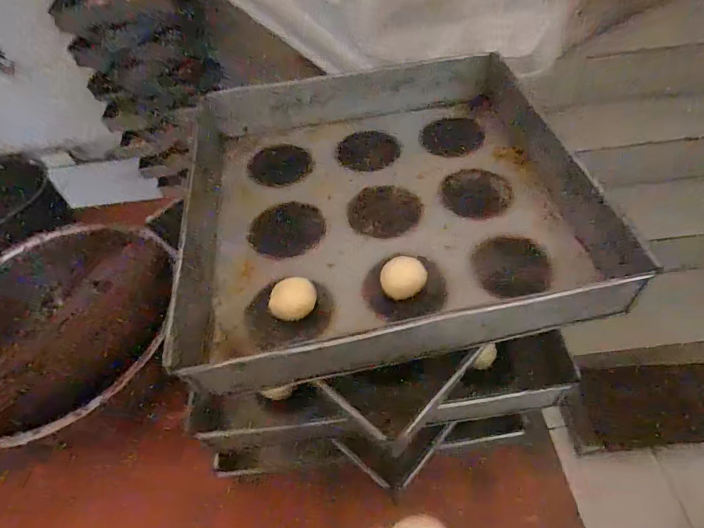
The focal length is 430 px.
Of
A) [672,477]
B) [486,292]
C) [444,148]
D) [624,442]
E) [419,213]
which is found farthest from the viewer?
[624,442]

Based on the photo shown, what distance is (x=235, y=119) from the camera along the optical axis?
0.610 m

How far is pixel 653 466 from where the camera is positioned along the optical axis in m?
1.341

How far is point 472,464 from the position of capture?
0.598 m

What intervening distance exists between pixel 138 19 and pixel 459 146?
1.065 meters

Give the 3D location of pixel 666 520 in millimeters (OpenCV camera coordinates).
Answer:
(958, 780, 1255)

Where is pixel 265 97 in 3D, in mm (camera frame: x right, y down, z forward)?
(-118, -229, 608)

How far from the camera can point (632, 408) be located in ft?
4.673

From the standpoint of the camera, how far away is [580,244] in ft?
1.461

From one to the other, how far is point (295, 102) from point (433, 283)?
0.342 m

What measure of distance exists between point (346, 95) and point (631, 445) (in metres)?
1.508

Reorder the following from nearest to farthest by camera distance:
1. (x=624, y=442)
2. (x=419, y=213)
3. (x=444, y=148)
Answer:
1. (x=419, y=213)
2. (x=444, y=148)
3. (x=624, y=442)

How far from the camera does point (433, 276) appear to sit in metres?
0.461

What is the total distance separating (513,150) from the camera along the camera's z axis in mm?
561

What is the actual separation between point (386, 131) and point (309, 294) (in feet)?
0.993

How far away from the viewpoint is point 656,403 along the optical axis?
53.32 inches

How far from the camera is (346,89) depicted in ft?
2.084

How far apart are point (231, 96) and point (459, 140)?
0.315m

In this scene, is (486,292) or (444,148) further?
(444,148)

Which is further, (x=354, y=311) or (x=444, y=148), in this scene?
(x=444, y=148)

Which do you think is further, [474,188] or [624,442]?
[624,442]

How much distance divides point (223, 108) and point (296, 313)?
33.1 cm

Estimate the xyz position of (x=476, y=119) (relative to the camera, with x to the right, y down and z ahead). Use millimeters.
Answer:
(179, -207, 610)
